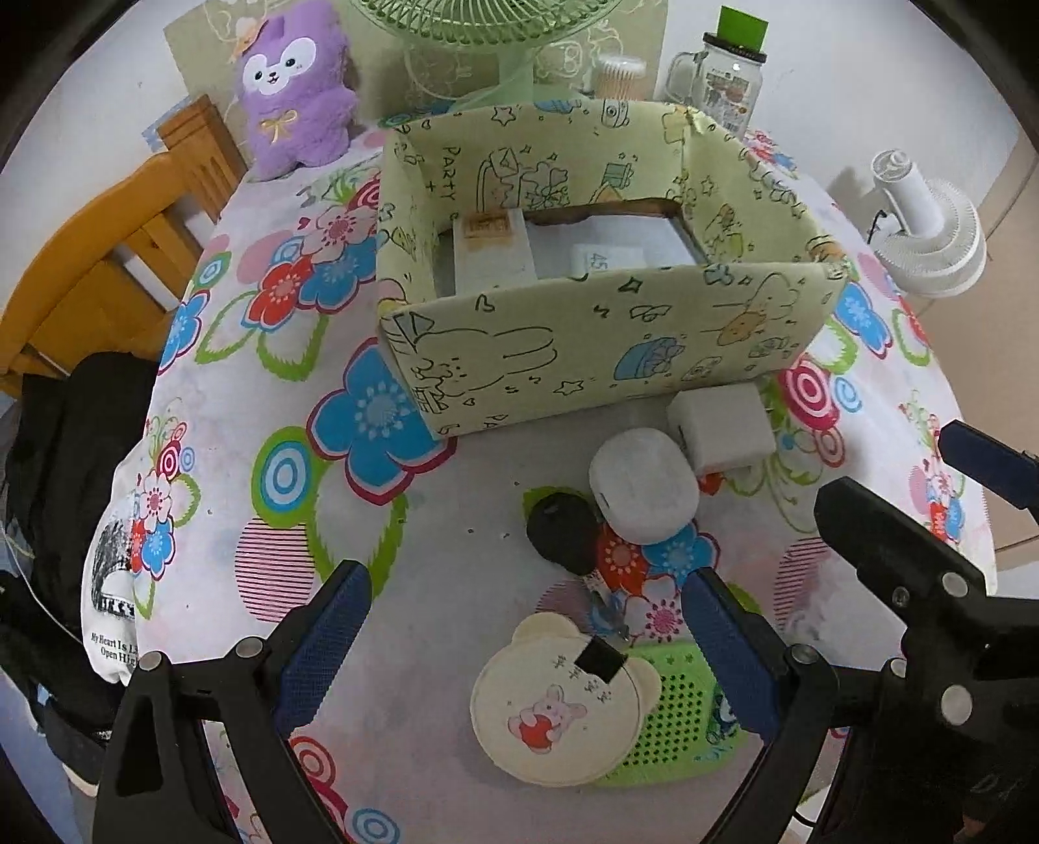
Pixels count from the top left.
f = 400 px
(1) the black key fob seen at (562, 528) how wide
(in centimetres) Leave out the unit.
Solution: 3.5
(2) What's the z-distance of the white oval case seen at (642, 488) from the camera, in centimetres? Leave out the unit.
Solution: 16.9
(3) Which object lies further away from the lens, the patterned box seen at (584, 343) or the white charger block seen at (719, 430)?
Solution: white charger block
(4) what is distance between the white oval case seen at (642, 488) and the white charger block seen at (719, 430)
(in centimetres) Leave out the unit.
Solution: 4.9
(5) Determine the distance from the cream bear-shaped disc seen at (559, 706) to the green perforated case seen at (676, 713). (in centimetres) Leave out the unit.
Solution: 5.7
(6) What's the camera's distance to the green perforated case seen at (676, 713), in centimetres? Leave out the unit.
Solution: 14.4
